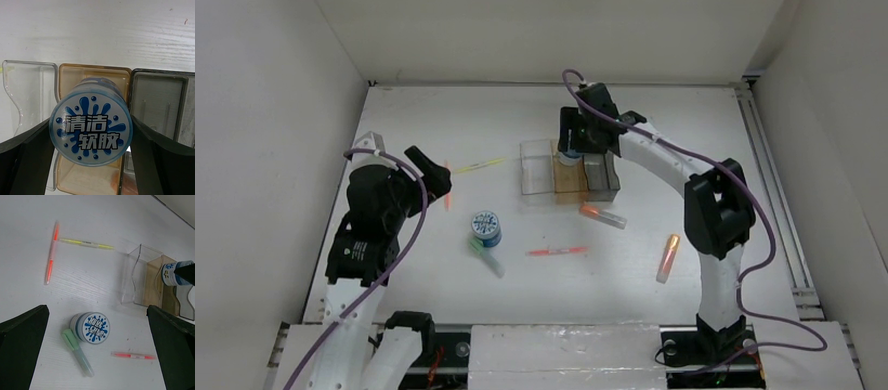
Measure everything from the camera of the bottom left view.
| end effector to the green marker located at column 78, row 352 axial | 1.7 in |
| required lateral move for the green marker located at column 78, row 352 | left |
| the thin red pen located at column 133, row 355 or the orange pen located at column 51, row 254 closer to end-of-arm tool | the orange pen |
